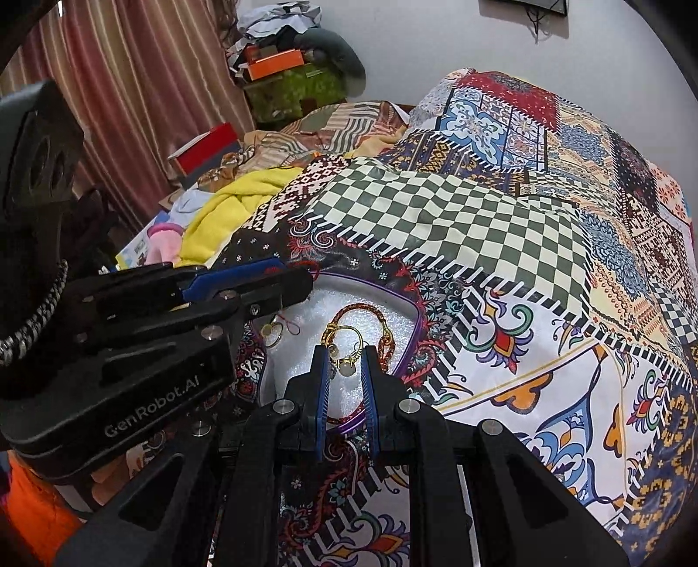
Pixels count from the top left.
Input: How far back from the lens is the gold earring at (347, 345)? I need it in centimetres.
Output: ~14.9 centimetres
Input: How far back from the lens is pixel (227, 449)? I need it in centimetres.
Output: ~6.2 centimetres
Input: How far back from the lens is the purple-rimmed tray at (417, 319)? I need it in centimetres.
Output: ~14.2 centimetres
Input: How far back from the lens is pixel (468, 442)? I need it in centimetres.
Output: ~6.3 centimetres
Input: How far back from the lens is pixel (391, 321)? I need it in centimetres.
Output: ~15.1 centimetres
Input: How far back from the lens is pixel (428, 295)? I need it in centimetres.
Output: ~17.7 centimetres
